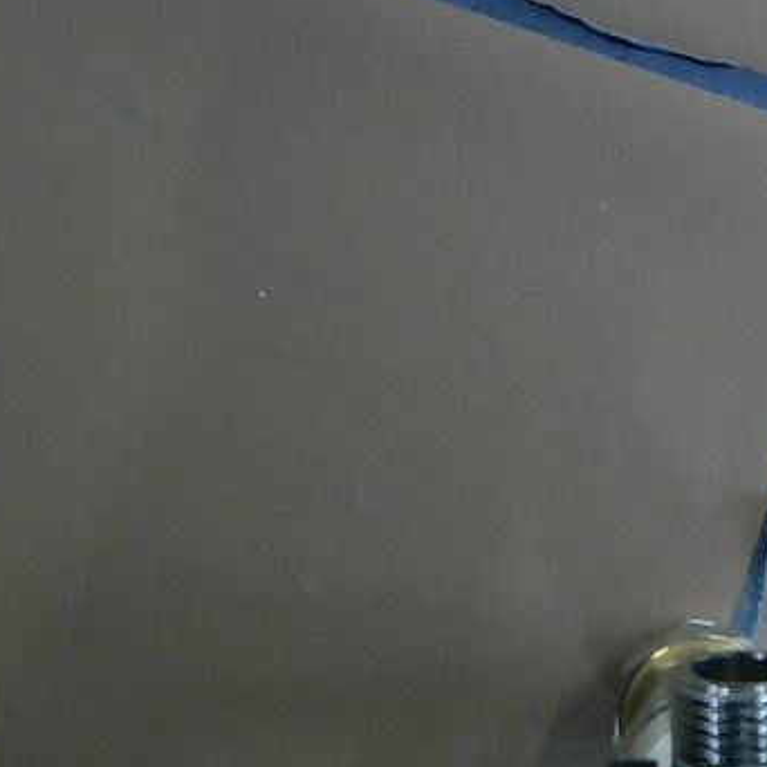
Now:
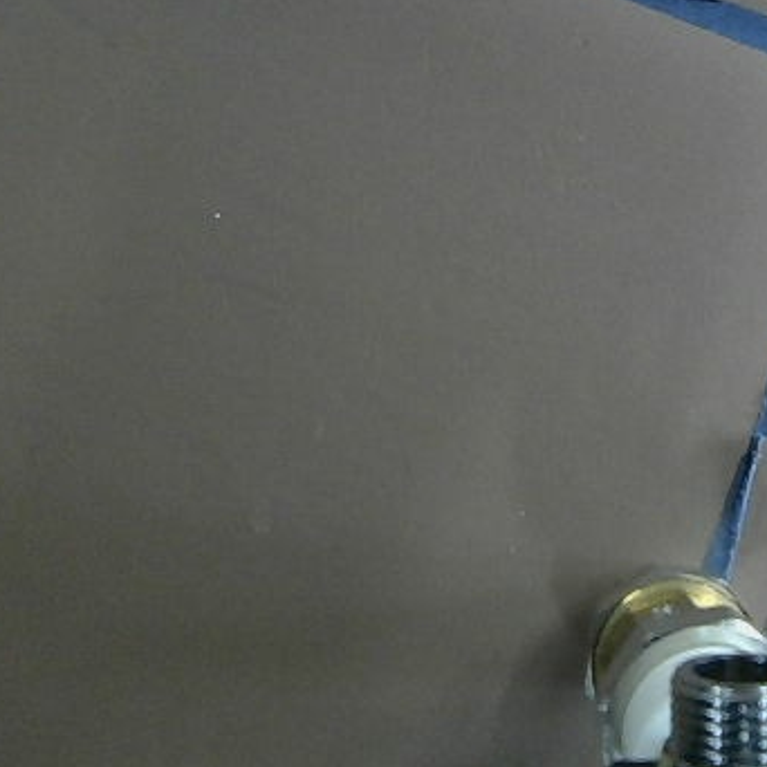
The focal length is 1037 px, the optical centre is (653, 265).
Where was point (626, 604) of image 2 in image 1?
[654, 661]
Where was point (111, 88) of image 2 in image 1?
[161, 177]
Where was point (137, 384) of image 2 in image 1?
[193, 455]
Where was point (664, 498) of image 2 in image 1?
[692, 554]
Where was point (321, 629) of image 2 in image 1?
[369, 684]
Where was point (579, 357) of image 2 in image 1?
[606, 418]
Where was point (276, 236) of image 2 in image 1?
[317, 311]
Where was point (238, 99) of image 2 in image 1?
[278, 182]
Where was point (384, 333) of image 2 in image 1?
[420, 400]
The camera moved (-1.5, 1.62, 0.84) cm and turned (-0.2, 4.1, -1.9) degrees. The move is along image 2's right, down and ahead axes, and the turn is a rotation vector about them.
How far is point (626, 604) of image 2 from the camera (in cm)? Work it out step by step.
Match in image 1: (654, 661)
Lens distortion: small
With the camera's turn undone = (654, 661) rotated by (0.2, -4.1, 1.9) degrees = (567, 657)
Shift in x = 567 - 626 = -59 px
Pixels from centre = 567 - 653 = -86 px
Depth = (focal length · move right - pixels from centre · move ahead) / shift = (1037 · (-1.5) - (-86) · 0.84) / (-59) = (-1555.5 - (-72.24)) / (-59) = -1483.26 / (-59) = 25.1 cm
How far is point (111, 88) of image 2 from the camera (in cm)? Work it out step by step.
Match in image 1: (161, 177)
Lens distortion: small
With the camera's turn undone = (161, 177) rotated by (0.2, -4.1, 1.9) degrees = (70, 152)
Shift in y = 152 - 88 = 64 px
Pixels from centre = 152 - 265 = -113 px
Depth = (focal length · move down - pixels from centre · move ahead) / shift = (1037 · 1.62 - (-113) · 0.84) / 64 = (1679.94 - (-94.92)) / 64 = 1774.86 / 64 = 27.7 cm
